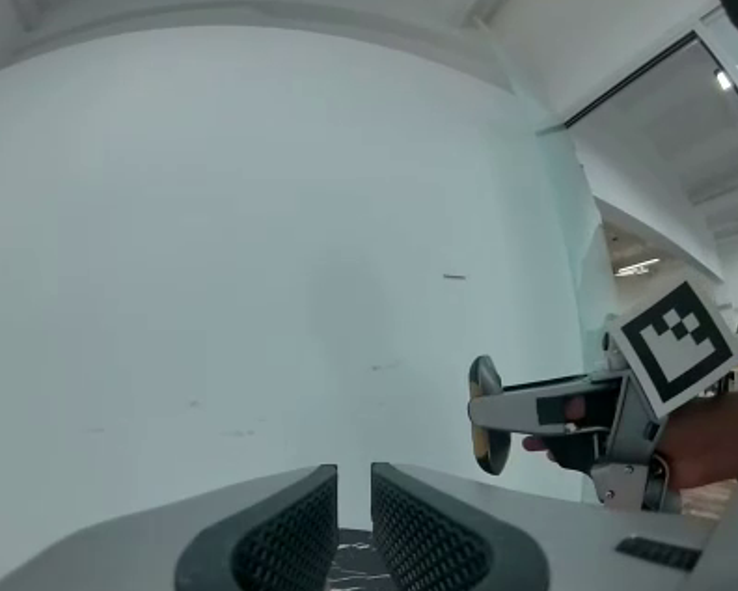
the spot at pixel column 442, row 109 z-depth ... 104.5 cm
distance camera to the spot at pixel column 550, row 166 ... 117.3 cm
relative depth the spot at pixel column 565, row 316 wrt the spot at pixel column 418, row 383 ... 27.3 cm
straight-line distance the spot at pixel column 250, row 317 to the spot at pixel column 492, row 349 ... 75.8 cm
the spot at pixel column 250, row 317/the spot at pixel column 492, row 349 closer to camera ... The spot at pixel column 250, row 317
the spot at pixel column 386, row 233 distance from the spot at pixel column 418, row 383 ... 45.1 cm
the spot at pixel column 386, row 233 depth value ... 84.3 cm
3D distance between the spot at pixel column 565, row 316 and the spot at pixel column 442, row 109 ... 97.9 cm
